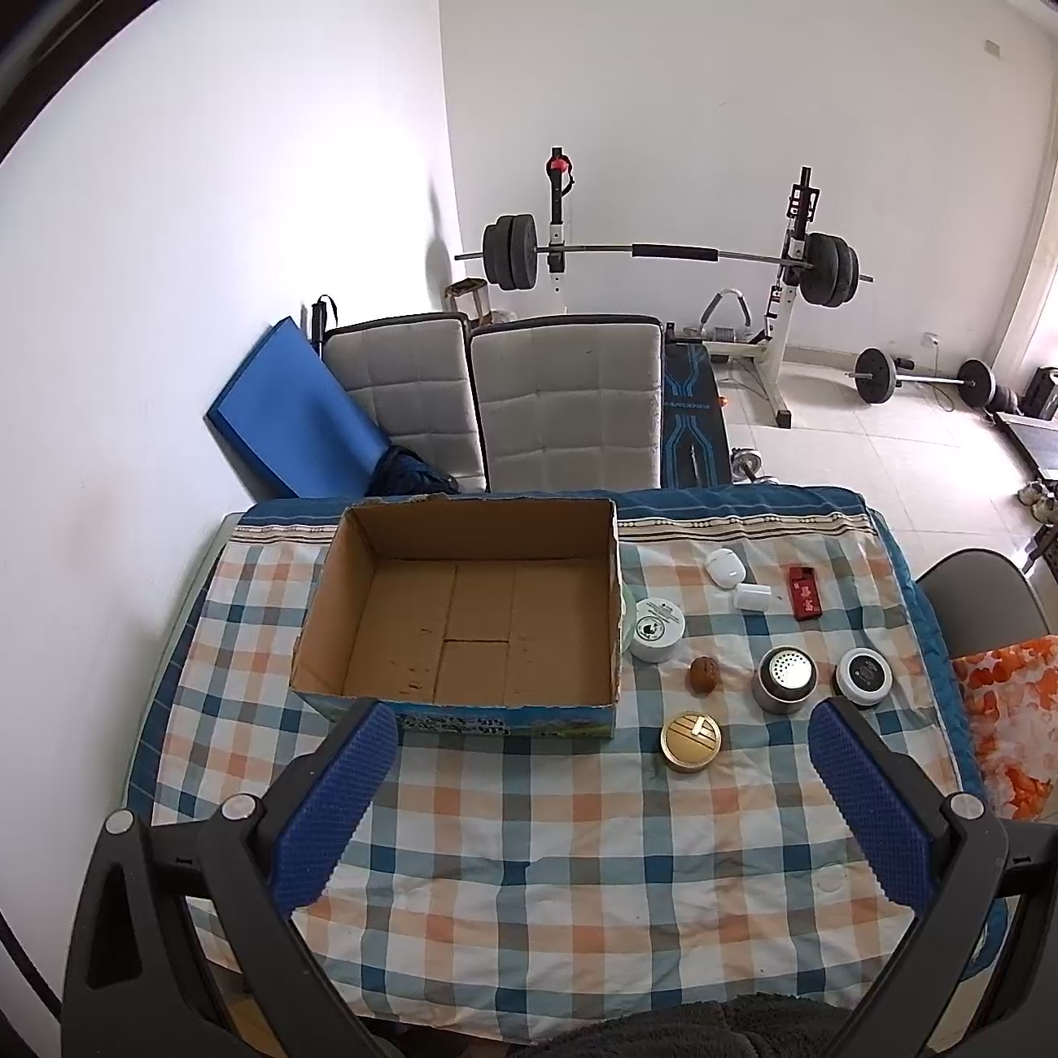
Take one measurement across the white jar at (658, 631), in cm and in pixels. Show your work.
Physical span ~ 7.3 cm
Endpoints: (653, 664), (664, 598)
Apparent span = sqrt((664 - 653)**2 + (664 - 598)**2) = 67 px
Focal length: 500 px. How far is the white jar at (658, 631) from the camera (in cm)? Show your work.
Distance from the camera = focal length * physical span / apparent span = 500 * 7.3 / 67 = 54.5 cm
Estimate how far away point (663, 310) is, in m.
2.06
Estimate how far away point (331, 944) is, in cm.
32.2
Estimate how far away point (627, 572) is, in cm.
61.4
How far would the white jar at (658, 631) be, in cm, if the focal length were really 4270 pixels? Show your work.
Distance from the camera = focal length * physical span / apparent span = 4270 * 7.3 / 67 = 465.2 cm
